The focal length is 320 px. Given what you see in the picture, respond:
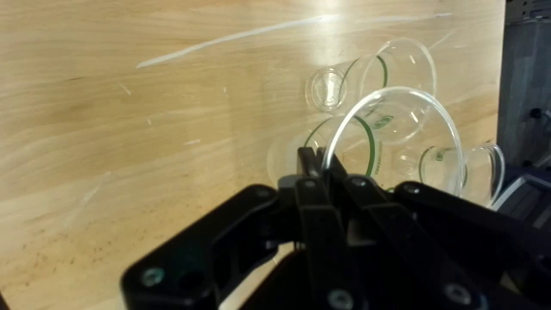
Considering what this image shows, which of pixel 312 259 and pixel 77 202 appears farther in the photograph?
pixel 77 202

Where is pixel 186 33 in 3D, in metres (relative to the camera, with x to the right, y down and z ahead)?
(-0.081, -0.111, 0.286)

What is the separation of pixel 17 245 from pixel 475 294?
32.9 cm

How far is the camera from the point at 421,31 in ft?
1.29

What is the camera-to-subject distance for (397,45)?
382mm

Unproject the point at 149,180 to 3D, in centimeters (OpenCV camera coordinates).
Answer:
(-11.9, 2.3, 29.8)

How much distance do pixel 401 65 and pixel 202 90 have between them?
247mm

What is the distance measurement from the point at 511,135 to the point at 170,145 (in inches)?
95.41

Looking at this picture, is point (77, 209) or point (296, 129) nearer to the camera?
point (77, 209)

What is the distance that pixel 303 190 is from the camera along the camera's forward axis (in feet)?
0.39

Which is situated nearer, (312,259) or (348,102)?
(312,259)

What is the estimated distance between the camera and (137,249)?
1.004 ft

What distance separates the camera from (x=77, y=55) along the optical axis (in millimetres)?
256

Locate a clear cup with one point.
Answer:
[375,147]

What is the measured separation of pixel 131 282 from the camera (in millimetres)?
76

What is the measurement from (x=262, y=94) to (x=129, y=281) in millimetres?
268

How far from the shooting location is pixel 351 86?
0.37 m

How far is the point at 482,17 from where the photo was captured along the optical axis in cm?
43.3
